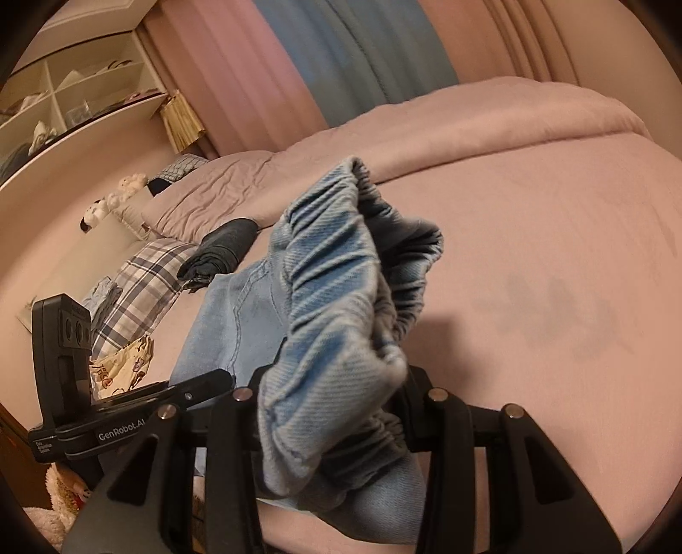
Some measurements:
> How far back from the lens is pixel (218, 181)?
103.6 centimetres from the camera.
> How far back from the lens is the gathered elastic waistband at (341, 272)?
7.7 centimetres from the camera.
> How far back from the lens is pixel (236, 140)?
137.5 centimetres from the camera.
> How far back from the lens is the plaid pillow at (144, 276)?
66.5 centimetres from the camera.
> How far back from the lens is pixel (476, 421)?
6.7 centimetres from the camera.
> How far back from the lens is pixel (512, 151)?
41.7 centimetres from the camera.
